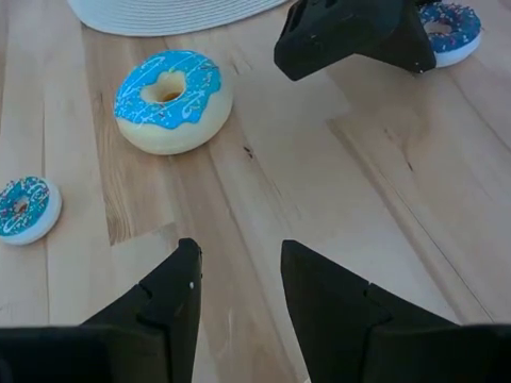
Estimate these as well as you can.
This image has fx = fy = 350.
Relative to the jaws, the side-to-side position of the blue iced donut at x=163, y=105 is 4 cm left.
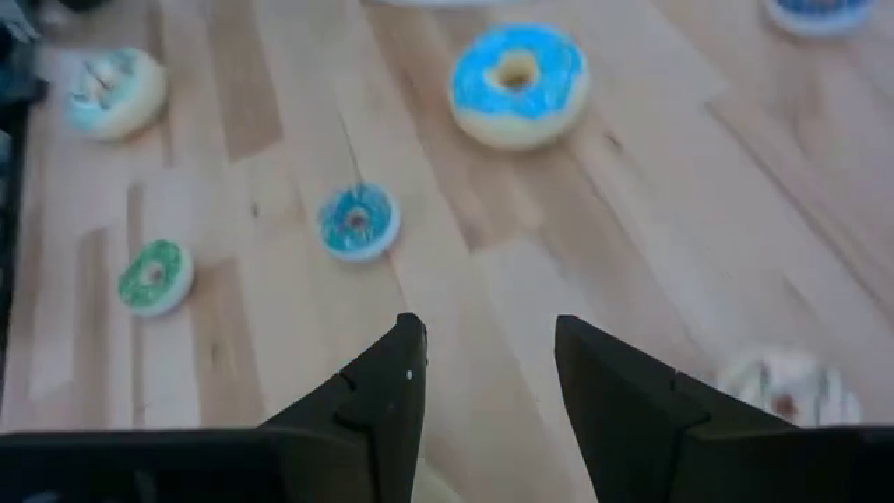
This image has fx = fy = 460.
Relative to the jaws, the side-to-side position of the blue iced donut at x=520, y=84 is 3 cm right.
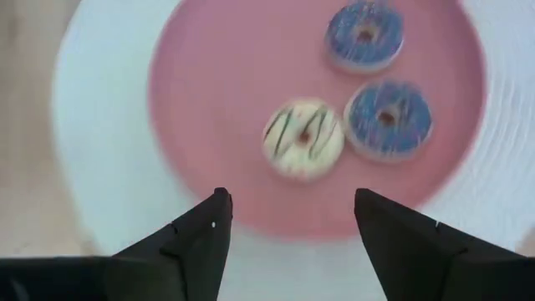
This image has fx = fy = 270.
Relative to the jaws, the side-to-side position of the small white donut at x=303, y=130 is 1 cm right.
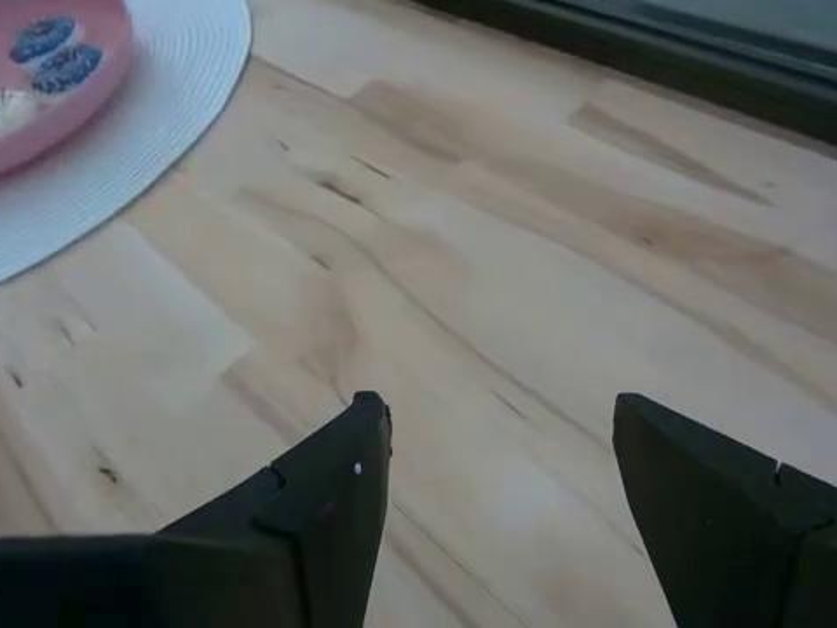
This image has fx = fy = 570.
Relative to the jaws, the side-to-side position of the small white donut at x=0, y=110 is 27 cm left.
